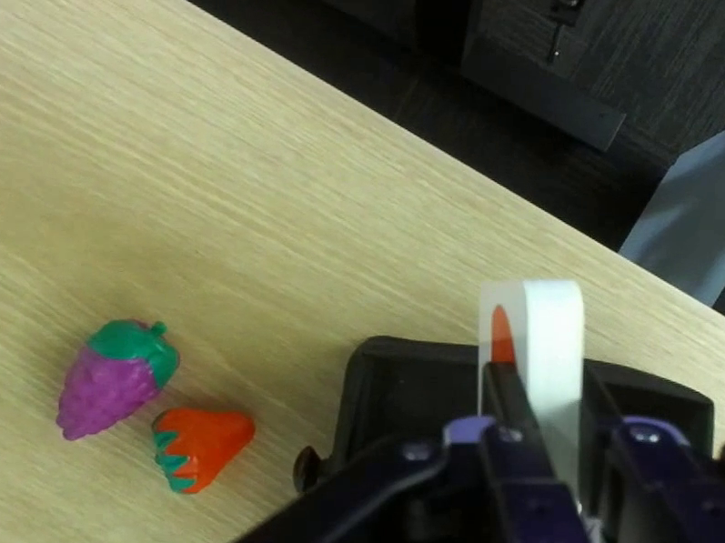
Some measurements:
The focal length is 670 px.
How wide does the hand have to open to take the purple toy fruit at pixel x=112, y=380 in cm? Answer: 4.3 centimetres
